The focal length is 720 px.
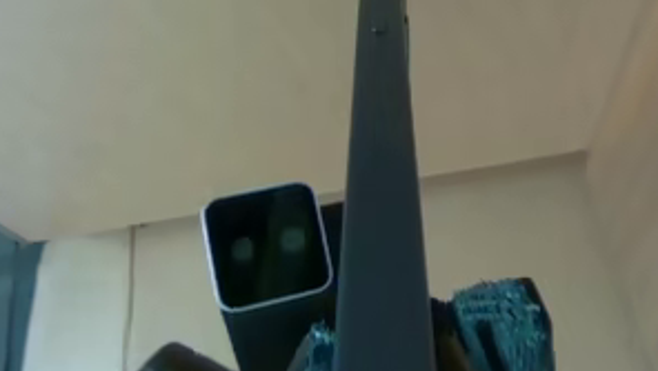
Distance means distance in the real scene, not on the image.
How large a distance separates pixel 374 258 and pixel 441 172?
88.4cm

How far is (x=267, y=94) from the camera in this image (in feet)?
2.403

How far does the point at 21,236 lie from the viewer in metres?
0.980

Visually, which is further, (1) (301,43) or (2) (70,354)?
(2) (70,354)

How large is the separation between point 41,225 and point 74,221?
39mm

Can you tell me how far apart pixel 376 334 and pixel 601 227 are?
97.2 cm

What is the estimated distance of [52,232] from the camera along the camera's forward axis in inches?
38.27

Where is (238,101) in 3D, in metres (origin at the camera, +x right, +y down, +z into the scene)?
(-0.089, -0.087, 0.740)

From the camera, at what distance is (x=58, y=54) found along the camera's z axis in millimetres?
642

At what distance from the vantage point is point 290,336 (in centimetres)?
27.4

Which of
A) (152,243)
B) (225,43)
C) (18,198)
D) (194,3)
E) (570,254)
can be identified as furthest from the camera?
(152,243)

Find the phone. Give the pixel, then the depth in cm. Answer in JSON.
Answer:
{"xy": [383, 223], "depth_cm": 8.4}

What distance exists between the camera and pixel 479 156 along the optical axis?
3.020 ft

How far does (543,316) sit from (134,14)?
19.73 inches

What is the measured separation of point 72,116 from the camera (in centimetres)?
73.3

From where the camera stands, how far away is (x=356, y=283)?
3.01 inches

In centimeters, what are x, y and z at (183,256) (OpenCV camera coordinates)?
(-19.7, 9.5, 104.0)

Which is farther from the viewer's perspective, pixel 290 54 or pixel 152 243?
pixel 152 243
